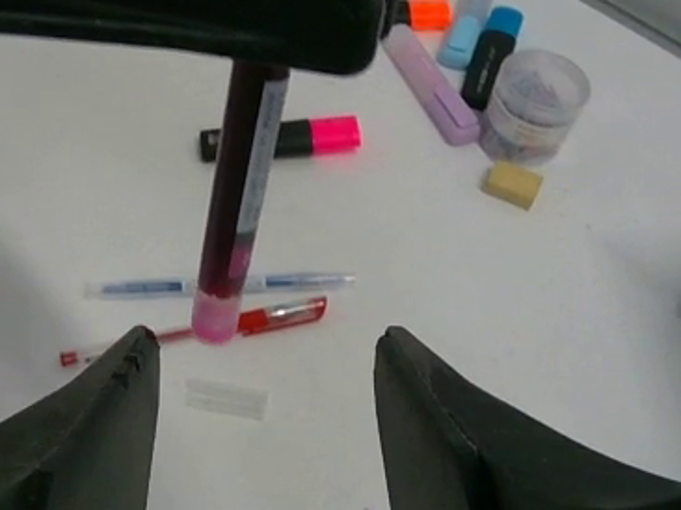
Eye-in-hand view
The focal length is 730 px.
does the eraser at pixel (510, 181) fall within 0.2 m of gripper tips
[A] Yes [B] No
B
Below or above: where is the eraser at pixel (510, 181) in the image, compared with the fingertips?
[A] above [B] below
A
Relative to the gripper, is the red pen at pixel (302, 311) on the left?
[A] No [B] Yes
A
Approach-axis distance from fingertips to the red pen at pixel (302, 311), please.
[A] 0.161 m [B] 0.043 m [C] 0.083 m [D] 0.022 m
A
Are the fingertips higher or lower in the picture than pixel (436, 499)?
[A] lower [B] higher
B
